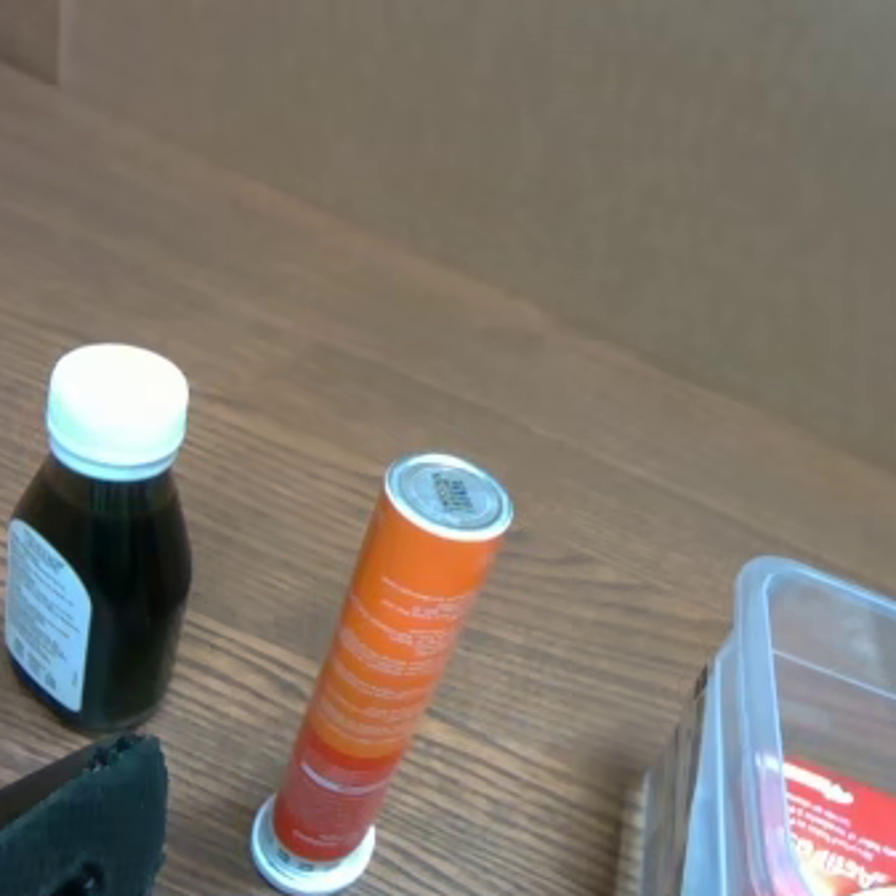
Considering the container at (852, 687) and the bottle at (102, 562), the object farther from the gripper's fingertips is the container.
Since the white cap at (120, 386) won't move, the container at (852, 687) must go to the left in the image to meet it.
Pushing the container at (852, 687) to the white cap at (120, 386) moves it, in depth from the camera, closer
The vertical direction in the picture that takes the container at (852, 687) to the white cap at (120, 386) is up.
